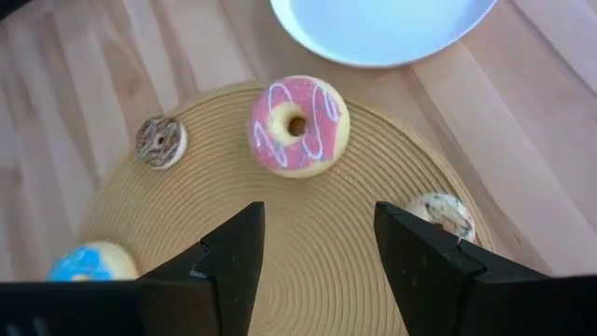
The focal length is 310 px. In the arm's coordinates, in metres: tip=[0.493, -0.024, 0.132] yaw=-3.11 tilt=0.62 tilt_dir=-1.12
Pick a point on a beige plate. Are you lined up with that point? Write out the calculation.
Beige plate: pixel (324, 293)
Spot straight below the gripper: (359, 223)
Offset right in the image ≈ -0.029 m
Offset up in the image ≈ -0.053 m
Image right, in the arm's axes = (cos(yaw), sin(yaw)) = (cos(-3.11), sin(-3.11)) = (-1.000, -0.032)
Image up, in the arm's axes = (-sin(yaw), cos(yaw)) = (0.032, -1.000)
Move = offset right × image right + offset up × image up = -0.029 × (-1.000, -0.032) + (-0.053) × (0.032, -1.000) = (0.027, 0.054) m
Target = tip + move = (0.493, -0.024) + (0.027, 0.054) = (0.520, 0.030) m
Distance to move = √(0.027² + 0.054²) = 0.060 m
Lined up (within 0.02 m)? 0.060 ≥ 0.02, so no
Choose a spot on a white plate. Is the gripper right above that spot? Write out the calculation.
White plate: pixel (364, 33)
Spot straight below the gripper: (359, 223)
Offset right in the image ≈ 0.011 m
Offset up in the image ≈ 0.161 m
Image right, in the arm's axes = (cos(yaw), sin(yaw)) = (cos(-3.11), sin(-3.11)) = (-1.000, -0.032)
Image up, in the arm's axes = (-sin(yaw), cos(yaw)) = (0.032, -1.000)
Move = offset right × image right + offset up × image up = 0.011 × (-1.000, -0.032) + 0.161 × (0.032, -1.000) = (-0.006, -0.161) m
Target = tip + move = (0.493, -0.024) + (-0.006, -0.161) = (0.487, -0.185) m
Distance to move = √((-0.006)² + (-0.161)²) = 0.161 m
Lined up (within 0.02 m)? 0.161 ≥ 0.02, so no
